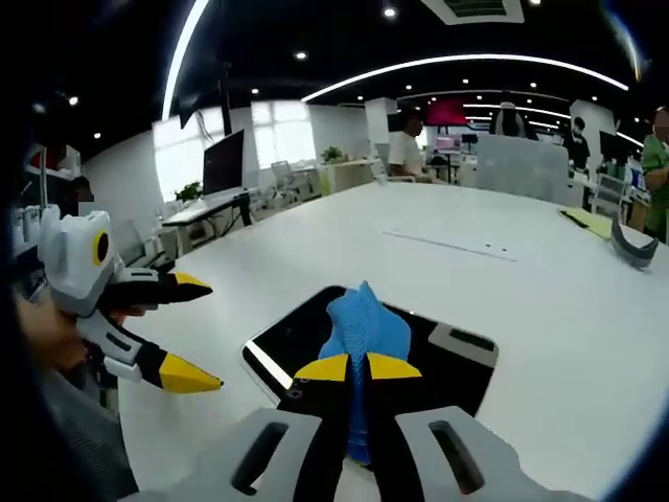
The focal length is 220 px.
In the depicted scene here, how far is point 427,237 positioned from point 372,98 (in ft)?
20.935

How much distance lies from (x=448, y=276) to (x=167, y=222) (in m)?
0.937

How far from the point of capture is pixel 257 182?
423.2cm

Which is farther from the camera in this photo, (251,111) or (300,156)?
(300,156)

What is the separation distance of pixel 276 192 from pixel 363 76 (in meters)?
2.965

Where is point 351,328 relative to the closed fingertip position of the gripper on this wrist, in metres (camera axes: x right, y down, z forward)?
(-0.009, -0.011, 0.006)

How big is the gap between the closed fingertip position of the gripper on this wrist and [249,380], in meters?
0.138

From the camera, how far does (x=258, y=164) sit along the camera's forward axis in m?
4.139

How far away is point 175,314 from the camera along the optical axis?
28.8 centimetres

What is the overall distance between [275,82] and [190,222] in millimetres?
4405

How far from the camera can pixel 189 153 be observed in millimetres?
2982

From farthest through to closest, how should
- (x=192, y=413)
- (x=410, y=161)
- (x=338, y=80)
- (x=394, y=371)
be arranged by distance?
(x=338, y=80) → (x=410, y=161) → (x=192, y=413) → (x=394, y=371)

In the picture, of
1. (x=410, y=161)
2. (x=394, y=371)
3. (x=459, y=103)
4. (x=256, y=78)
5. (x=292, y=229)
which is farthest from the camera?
(x=256, y=78)

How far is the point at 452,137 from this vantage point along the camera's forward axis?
234.5cm

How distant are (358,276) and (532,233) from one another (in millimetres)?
407

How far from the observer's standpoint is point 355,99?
5022 mm

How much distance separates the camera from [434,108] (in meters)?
2.171

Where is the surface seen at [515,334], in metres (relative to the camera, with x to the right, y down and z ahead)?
(0.179, 0.081, 0.176)

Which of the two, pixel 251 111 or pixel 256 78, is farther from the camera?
pixel 251 111

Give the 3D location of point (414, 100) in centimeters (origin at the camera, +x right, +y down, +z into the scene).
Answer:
(182.8, -433.6, 476.3)

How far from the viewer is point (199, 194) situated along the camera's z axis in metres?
2.017

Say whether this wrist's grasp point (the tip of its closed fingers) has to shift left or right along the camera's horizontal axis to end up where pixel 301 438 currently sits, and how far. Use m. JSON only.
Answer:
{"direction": "left", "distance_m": 0.024}

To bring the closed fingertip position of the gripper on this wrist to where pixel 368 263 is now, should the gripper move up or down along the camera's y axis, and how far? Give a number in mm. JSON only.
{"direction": "up", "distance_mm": 48}

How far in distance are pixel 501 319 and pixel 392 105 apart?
6602mm

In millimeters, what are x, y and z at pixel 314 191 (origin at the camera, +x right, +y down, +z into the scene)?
(-660, -1292, 4136)

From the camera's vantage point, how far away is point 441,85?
3793 mm

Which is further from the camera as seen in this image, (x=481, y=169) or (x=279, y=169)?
(x=279, y=169)
